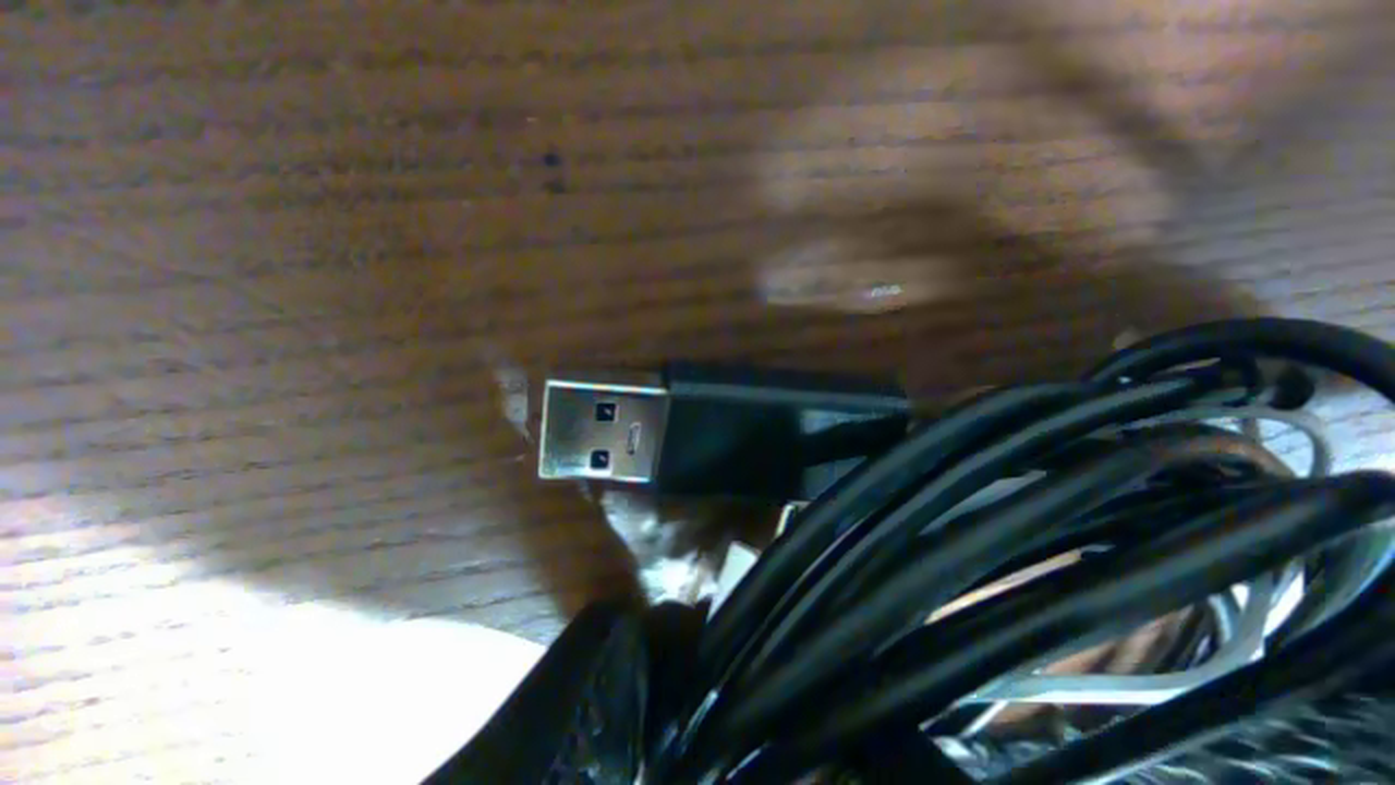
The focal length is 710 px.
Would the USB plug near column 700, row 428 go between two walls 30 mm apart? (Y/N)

Y

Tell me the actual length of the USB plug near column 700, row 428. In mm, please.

Around 39 mm

